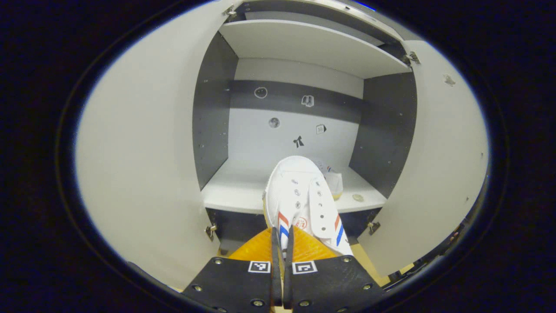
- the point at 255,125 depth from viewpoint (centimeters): 48.3
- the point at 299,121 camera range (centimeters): 48.1
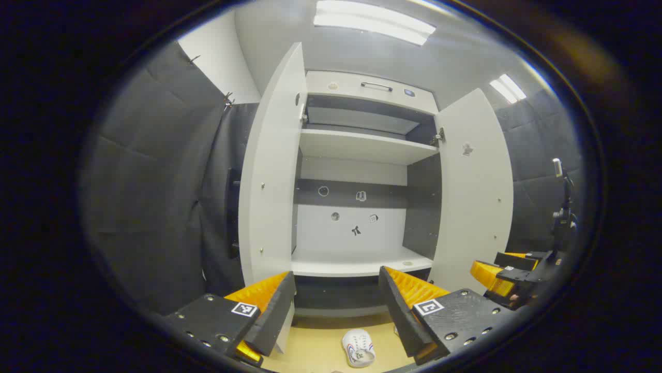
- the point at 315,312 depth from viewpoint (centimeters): 39.6
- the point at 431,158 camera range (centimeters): 52.8
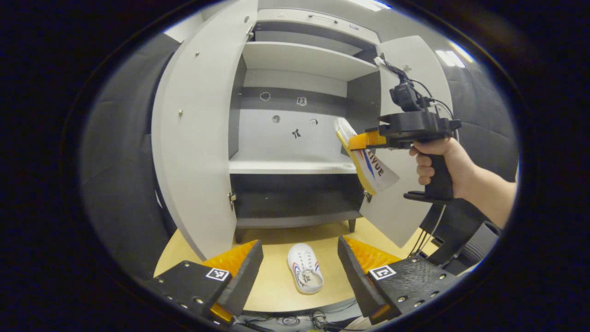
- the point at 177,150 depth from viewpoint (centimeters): 11.9
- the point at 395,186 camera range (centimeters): 37.4
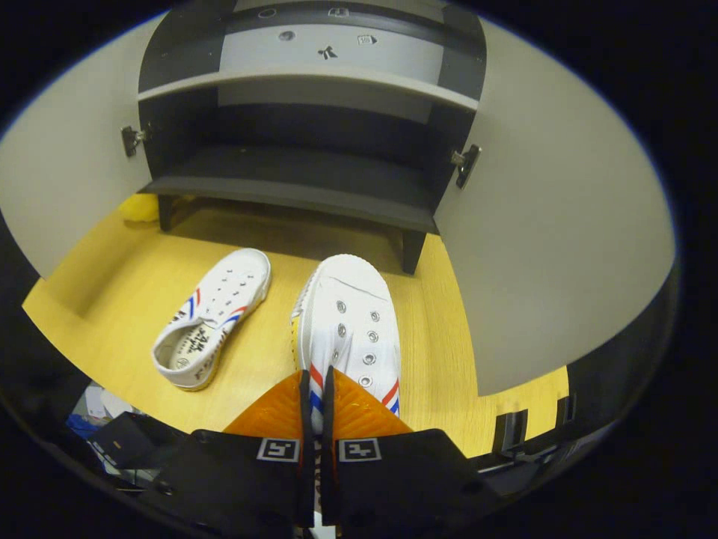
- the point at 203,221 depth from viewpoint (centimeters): 37.7
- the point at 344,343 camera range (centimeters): 15.5
